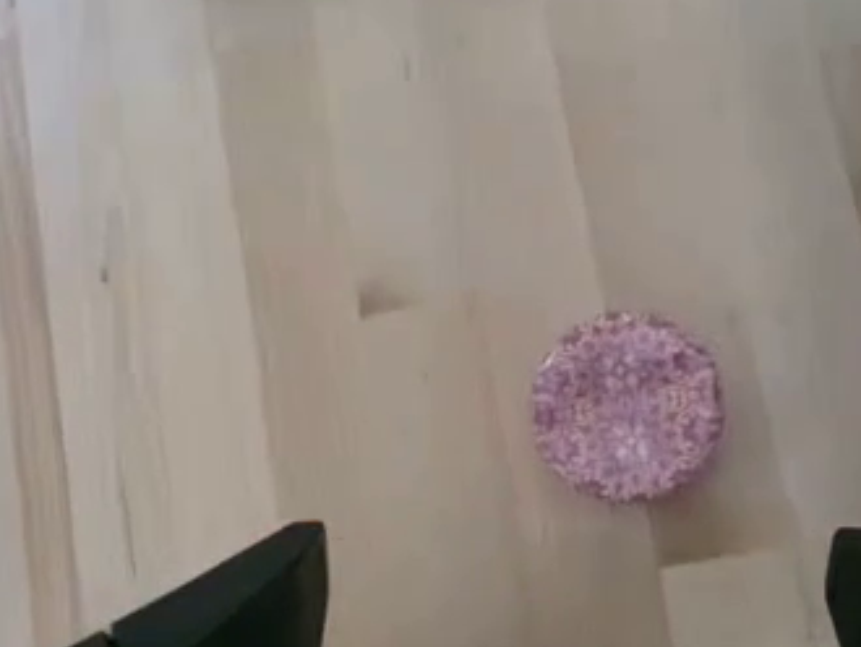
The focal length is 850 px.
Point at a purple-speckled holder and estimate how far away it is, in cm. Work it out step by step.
Pixel: (630, 413)
Opposite edges: (533, 408), (721, 408)
Span in the image = 721 − 533 = 188 px
Physical span ≈ 5.9 cm
Depth = focal length × physical span ÷ span in the image = 850 × 5.9 ÷ 188 = 26.7 cm
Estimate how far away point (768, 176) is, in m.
0.305
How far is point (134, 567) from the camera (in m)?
0.344
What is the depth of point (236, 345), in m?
0.344
